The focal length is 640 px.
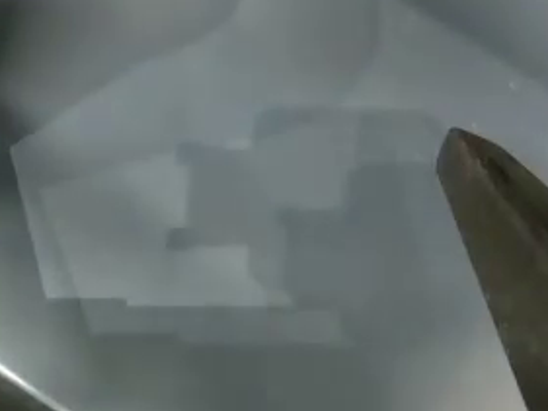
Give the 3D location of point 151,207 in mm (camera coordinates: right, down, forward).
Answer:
(-28, 1, 145)

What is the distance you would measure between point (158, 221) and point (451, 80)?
0.086 m

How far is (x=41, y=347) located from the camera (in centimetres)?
13.1

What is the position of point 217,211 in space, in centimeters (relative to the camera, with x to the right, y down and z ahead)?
(-1.3, 0.2, 15.0)

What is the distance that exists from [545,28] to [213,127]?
0.099 metres

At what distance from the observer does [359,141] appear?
16.6 centimetres

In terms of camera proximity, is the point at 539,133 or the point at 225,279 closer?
the point at 225,279

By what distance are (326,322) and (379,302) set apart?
0.014 metres

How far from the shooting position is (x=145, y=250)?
0.143 metres

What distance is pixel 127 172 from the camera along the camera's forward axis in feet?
0.478

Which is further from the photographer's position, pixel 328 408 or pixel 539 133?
pixel 539 133

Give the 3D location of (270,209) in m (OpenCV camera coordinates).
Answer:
(-0.001, 0.001, 0.154)

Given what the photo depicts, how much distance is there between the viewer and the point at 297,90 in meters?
0.164

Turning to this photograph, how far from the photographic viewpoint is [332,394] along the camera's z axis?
14.9 centimetres

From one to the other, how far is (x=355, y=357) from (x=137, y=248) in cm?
5.5

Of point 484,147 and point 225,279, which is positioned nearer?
point 484,147

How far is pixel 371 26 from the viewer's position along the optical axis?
0.575 ft

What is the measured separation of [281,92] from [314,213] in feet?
0.103

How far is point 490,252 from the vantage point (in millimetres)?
114

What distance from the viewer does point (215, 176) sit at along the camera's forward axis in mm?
152

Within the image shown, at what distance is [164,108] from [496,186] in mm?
76

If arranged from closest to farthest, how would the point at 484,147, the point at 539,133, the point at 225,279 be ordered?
the point at 484,147
the point at 225,279
the point at 539,133

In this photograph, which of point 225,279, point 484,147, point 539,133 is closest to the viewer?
point 484,147
